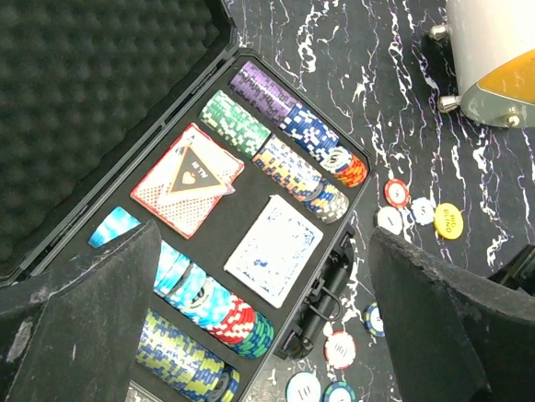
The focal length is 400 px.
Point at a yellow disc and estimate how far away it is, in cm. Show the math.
Pixel: (448, 221)
Edges: (448, 203), (448, 239)
Apparent size = 239 − 203 = 36 px
Real size ≈ 5.1 cm
Depth = focal length × real size / apparent size = 400 × 5.1 / 36 = 56.7 cm
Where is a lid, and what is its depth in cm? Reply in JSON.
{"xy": [51, 53], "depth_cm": 30.7}
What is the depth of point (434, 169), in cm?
57.2
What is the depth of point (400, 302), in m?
0.114
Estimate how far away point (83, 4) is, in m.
0.317
